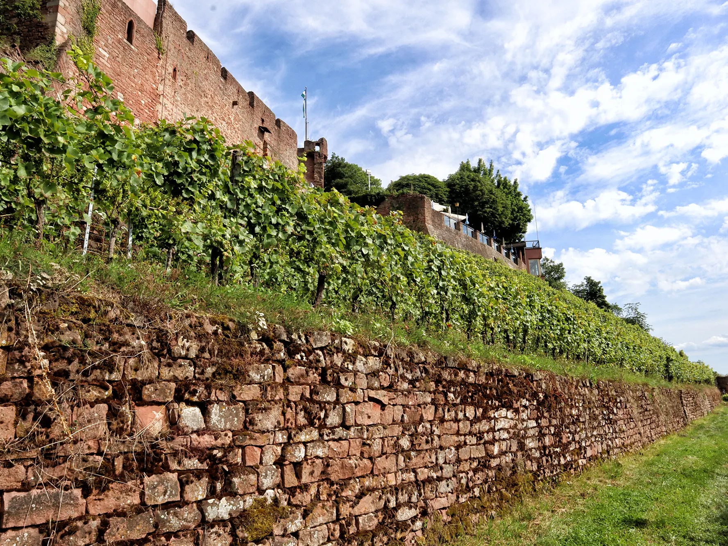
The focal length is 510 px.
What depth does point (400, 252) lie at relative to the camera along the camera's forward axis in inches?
294

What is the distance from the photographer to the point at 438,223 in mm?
28588

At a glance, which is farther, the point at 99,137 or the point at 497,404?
the point at 497,404

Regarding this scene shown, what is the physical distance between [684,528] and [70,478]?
24.9 ft

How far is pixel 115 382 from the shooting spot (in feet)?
10.1

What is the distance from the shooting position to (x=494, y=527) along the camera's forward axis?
6.24 m

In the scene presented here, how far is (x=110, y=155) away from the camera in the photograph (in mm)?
4153

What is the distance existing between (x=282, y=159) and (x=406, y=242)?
16086mm

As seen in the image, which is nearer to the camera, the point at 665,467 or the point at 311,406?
the point at 311,406

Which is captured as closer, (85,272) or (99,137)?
(85,272)

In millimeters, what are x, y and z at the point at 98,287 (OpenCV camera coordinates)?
(-1727, 96, 3321)

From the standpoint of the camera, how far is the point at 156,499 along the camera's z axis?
315cm

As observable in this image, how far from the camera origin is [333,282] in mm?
7456

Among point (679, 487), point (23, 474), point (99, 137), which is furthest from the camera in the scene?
point (679, 487)

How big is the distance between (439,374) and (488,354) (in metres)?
2.09

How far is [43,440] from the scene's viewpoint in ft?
8.89

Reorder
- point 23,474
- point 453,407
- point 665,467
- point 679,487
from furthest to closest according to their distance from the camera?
point 665,467 > point 679,487 > point 453,407 > point 23,474

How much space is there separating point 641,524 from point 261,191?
22.1 ft

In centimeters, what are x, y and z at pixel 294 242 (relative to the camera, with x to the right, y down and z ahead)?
(-84, -37, 619)

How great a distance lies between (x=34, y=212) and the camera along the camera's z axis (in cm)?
480

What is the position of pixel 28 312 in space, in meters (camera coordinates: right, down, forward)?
(-1.81, 0.21, 2.76)

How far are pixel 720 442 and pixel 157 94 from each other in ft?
69.4

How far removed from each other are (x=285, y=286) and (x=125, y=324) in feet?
12.5
